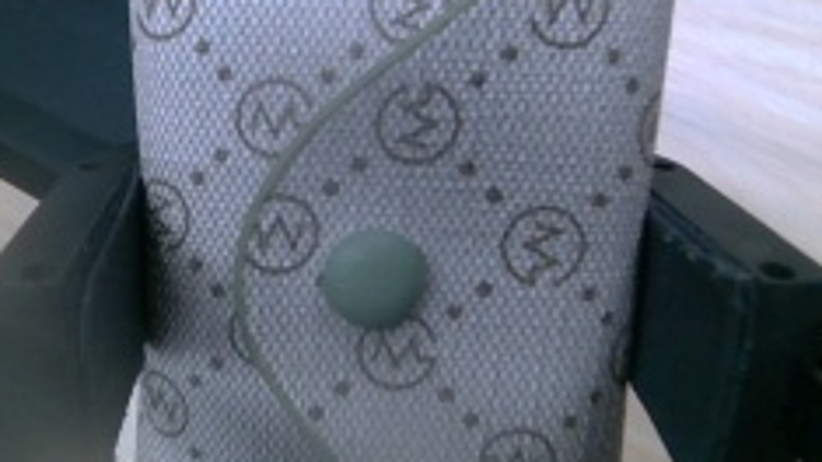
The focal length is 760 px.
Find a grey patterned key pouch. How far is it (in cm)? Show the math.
Location: (400, 29)
Endpoints: (148, 187), (648, 187)
Apparent size = 648 − 148 = 500 px
Physical size ≈ 5.2 cm
Depth = focal length × physical size / apparent size = 760 × 5.2 / 500 = 7.9 cm
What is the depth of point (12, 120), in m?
0.270
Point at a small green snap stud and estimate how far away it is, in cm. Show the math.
Location: (376, 274)
Endpoints: (320, 280), (424, 280)
Apparent size = 424 − 320 = 104 px
Physical size ≈ 1.1 cm
Depth = focal length × physical size / apparent size = 760 × 1.1 / 104 = 8.0 cm
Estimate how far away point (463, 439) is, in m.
0.079
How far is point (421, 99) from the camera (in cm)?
7.4
